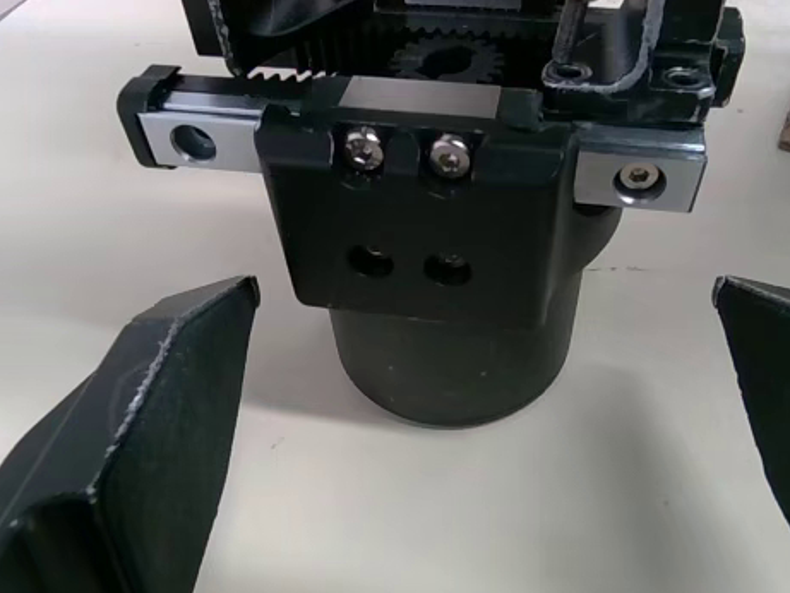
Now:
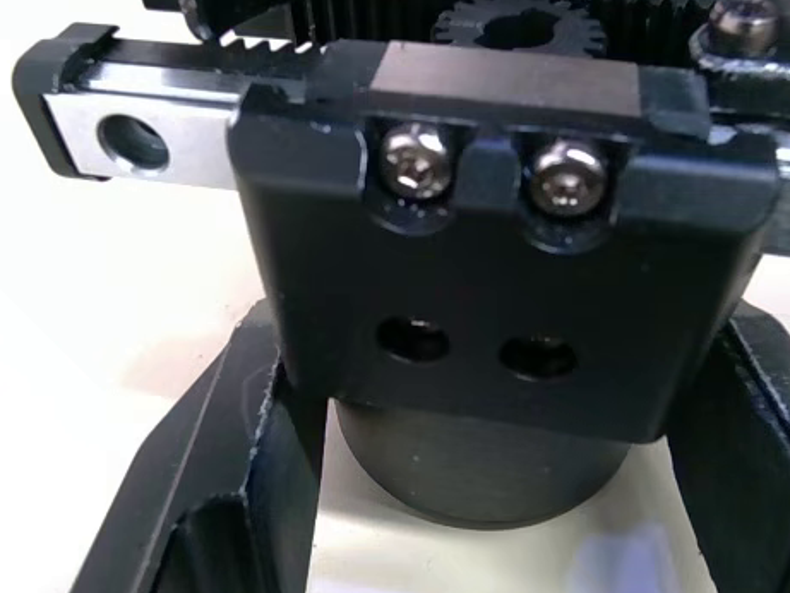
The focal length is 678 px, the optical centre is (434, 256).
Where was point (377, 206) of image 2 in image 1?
[342, 175]
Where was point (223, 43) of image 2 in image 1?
[250, 76]
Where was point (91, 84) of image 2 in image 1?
[166, 106]
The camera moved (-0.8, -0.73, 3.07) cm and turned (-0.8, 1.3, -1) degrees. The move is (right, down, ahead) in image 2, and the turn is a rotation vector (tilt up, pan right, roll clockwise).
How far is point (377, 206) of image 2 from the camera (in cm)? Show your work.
Same point in image 1: (342, 175)
Lens distortion: small
Without the rotation = (342, 175) rotated by (0.8, -1.3, 1) degrees = (328, 163)
Parallax in x = 328 - 377 = -49 px
Pixels from centre = 328 - 434 = -106 px
Depth = (focal length * move right - pixels from centre * move ahead) / parallax = (678 * (-0.8) - (-106) * 3.07) / (-49) = (-542.4 - (-325.42)) / (-49) = -216.98 / (-49) = 4.4 cm
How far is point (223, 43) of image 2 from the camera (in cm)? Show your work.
Same point in image 1: (250, 76)
Lens distortion: small
Without the rotation = (250, 76) rotated by (0.8, -1.3, 1) degrees = (236, 61)
Parallax in y = 61 - 43 = 18 px
Pixels from centre = 61 - 256 = -195 px
Depth = (focal length * move down - pixels from centre * move ahead) / parallax = (678 * (-0.73) - (-195) * 3.07) / 18 = (-494.94 - (-598.65)) / 18 = 103.71 / 18 = 5.8 cm
